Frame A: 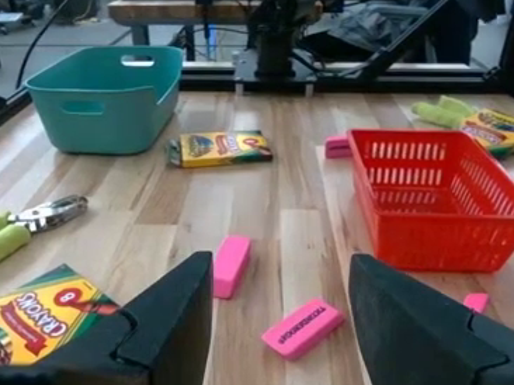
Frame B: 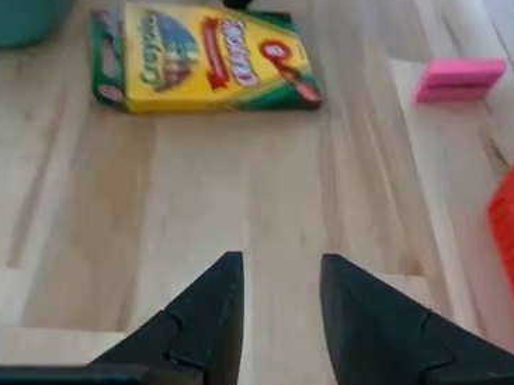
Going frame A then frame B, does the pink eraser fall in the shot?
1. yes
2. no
2
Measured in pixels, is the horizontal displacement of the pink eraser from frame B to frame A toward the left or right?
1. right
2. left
2
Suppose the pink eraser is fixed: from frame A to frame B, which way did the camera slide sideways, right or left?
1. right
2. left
2
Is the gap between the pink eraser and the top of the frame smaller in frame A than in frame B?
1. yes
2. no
2
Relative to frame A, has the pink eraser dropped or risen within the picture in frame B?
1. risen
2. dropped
1
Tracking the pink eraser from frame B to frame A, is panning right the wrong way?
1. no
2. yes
2
